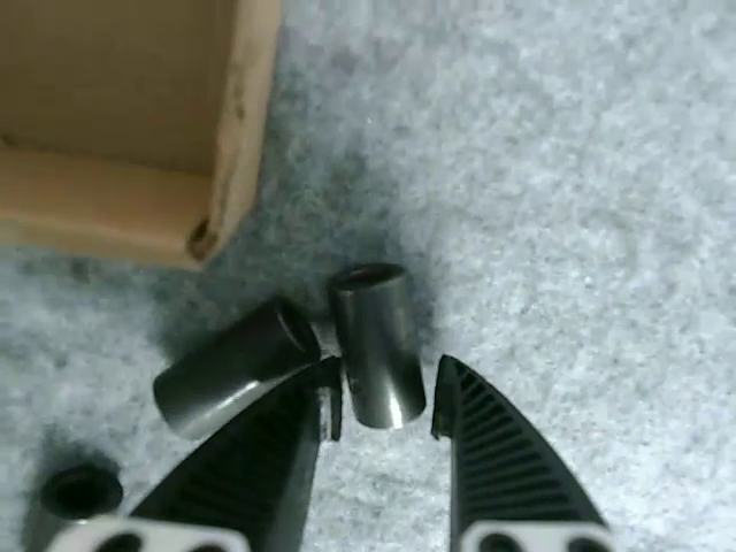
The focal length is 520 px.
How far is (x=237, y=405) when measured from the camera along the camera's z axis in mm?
113

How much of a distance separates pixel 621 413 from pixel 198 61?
0.435ft

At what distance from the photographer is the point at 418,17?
10.9cm

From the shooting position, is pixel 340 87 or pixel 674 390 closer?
pixel 340 87

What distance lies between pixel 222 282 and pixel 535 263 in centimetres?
7.4

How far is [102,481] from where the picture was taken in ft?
0.415

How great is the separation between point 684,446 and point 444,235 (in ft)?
0.299

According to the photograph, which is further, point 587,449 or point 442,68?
point 587,449

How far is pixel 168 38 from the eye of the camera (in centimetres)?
10.4

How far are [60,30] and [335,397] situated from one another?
0.091 meters

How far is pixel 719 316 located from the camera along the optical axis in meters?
0.133

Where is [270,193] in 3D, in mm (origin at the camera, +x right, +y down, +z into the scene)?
(-24, -18, 116)

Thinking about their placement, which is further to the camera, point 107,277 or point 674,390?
point 674,390

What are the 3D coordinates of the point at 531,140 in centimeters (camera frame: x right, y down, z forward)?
(3.4, -3.1, 11.8)

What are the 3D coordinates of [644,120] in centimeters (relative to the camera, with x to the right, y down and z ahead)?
(6.0, -3.6, 11.9)

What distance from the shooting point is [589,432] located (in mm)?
139

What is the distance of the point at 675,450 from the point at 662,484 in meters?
0.011

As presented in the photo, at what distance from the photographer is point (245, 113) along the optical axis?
2.62 inches

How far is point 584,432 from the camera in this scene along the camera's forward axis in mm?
138

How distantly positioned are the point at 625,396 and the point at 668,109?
7.2 centimetres

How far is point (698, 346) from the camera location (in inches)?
5.31
